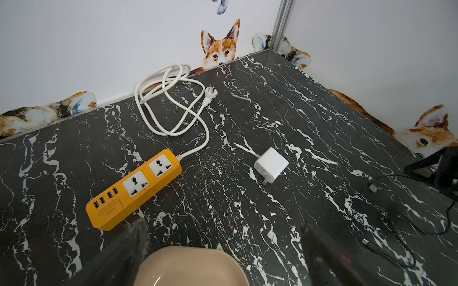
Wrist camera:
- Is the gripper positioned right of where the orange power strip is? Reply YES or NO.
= YES
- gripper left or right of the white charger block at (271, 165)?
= left
